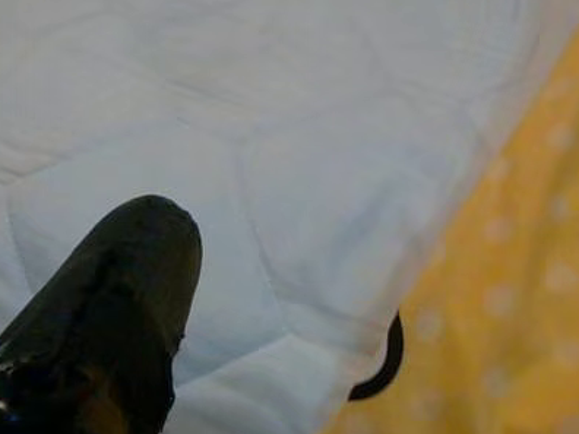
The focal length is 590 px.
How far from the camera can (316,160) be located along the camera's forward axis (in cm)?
26.5

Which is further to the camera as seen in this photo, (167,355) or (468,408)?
(468,408)

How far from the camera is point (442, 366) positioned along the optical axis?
0.662ft

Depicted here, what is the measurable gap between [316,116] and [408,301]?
0.11 metres

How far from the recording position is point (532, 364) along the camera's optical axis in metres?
0.19

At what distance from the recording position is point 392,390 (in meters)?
0.21

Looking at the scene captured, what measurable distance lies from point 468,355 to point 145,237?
0.14 meters

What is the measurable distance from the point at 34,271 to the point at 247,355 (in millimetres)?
106

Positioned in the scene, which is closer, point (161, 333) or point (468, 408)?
point (161, 333)

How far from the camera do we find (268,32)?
330 millimetres

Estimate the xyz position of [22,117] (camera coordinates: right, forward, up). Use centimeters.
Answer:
(-13.6, 31.6, 5.1)

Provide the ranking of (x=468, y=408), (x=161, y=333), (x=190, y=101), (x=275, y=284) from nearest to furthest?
(x=161, y=333), (x=468, y=408), (x=275, y=284), (x=190, y=101)

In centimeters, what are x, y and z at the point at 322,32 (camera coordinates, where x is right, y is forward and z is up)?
(1.8, 32.3, 10.2)

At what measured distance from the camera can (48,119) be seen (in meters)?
0.31

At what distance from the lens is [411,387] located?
203mm

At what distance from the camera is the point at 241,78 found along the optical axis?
308mm

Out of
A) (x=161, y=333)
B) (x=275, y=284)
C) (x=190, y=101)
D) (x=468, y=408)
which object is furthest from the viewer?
(x=190, y=101)

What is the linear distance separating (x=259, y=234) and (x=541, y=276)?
11.3 centimetres

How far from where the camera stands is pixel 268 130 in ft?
0.92

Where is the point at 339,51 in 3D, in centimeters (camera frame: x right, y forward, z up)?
(2.7, 31.0, 8.8)

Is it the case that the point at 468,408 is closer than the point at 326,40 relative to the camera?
Yes

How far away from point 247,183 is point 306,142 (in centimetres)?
3.3

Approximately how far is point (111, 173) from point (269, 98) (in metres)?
0.08
